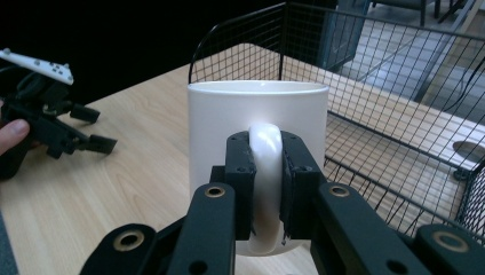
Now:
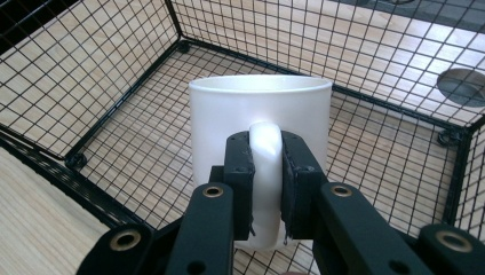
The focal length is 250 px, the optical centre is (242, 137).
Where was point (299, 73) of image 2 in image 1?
[358, 123]
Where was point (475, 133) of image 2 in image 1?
[477, 174]
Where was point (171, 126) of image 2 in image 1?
hidden
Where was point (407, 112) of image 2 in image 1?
[432, 156]
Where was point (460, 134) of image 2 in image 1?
[468, 174]
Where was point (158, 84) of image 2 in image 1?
hidden
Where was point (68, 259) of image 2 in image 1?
hidden
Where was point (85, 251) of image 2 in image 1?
hidden
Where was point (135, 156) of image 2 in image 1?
hidden
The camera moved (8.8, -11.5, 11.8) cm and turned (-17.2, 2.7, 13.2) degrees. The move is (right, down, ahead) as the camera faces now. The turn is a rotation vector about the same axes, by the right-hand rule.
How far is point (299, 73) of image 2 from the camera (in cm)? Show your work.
Match in image 1: (358, 123)
Lens distortion: small
With the camera's turn undone = (358, 123) rotated by (17.2, -2.7, -13.2) degrees = (337, 18)
Parallax in y = 18 - 73 = -55 px
Pixels from centre = 18 - 137 = -119 px
Depth = (focal length · move down - pixels from centre · move ahead) / parallax = (250 · (-11.5) - (-119) · 11.8) / (-55) = (-2875 - (-1404.2)) / (-55) = -1470.8 / (-55) = 26.7 cm
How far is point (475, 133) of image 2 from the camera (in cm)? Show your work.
Match in image 1: (477, 174)
Lens distortion: small
With the camera's turn undone = (477, 174) rotated by (17.2, -2.7, -13.2) degrees = (457, 46)
Parallax in y = 46 - 133 = -87 px
Pixels from centre = 46 - 137 = -91 px
Depth = (focal length · move down - pixels from centre · move ahead) / parallax = (250 · (-11.5) - (-91) · 11.8) / (-87) = (-2875 - (-1073.8)) / (-87) = -1801.2 / (-87) = 20.7 cm
